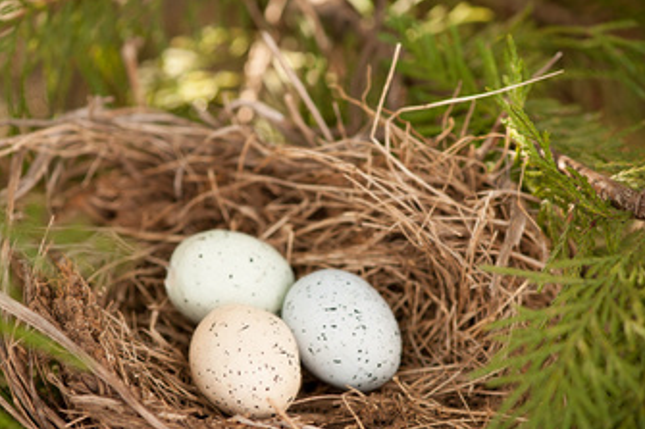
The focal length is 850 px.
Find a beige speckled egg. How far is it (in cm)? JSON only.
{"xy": [245, 360], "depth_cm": 17.4}
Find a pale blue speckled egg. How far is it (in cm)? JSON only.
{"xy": [226, 274], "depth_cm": 19.3}
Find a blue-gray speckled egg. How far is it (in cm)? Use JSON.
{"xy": [343, 329], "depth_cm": 18.5}
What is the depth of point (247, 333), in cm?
17.7
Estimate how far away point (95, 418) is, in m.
0.16
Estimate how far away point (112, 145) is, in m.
0.21
